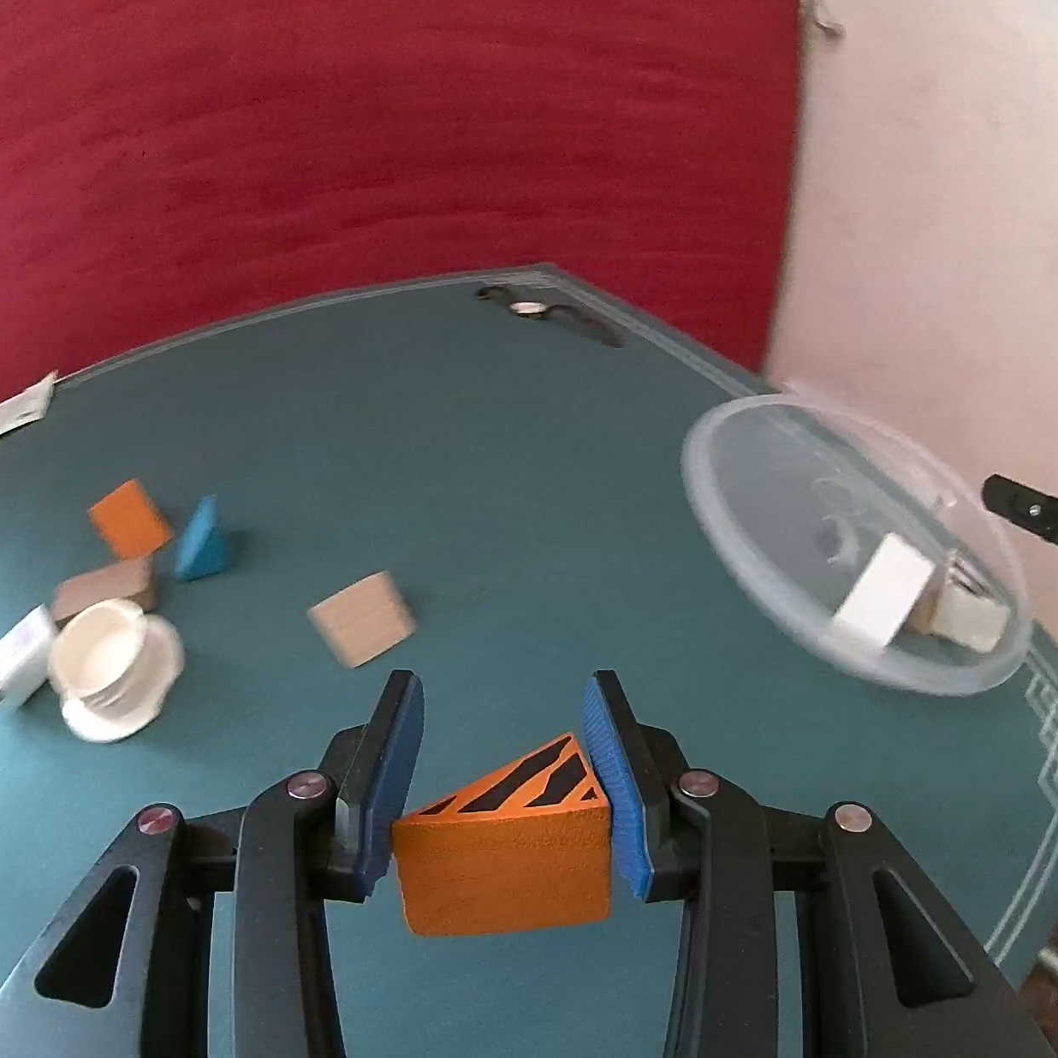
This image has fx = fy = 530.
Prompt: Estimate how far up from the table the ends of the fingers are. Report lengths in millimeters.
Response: 58mm

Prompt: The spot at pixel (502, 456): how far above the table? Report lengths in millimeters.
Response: 0mm

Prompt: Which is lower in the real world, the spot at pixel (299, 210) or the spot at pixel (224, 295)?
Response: the spot at pixel (224, 295)

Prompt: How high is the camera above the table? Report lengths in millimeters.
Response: 174mm

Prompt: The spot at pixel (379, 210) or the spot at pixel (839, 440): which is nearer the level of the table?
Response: the spot at pixel (839, 440)

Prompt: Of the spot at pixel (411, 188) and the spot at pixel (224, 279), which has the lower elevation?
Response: the spot at pixel (224, 279)

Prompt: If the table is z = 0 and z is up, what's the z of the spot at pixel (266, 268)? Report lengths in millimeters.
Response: 45mm

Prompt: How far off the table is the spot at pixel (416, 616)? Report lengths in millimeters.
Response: 0mm

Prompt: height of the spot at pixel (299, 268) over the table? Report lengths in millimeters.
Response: 36mm

